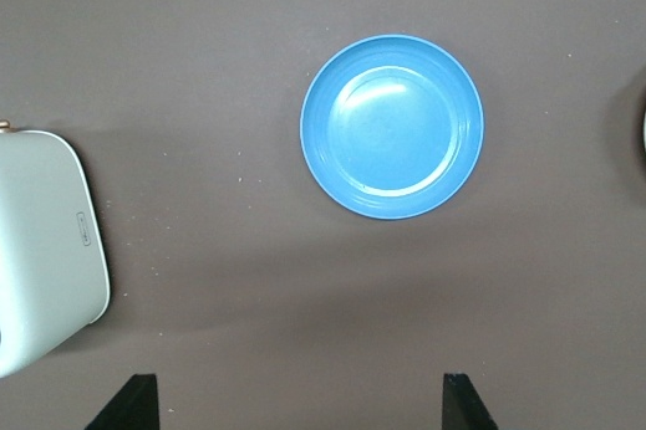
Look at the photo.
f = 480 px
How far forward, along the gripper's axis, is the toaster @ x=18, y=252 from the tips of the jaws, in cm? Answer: 25.4 centimeters.
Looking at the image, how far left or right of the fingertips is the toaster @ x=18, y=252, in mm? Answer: Left by 265 millimeters.
